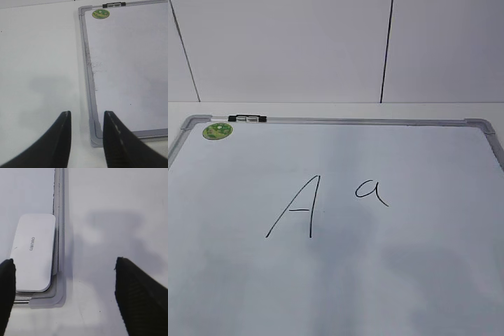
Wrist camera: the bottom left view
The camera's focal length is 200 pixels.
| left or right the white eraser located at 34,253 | left |
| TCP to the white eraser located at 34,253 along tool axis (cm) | 16.1 |
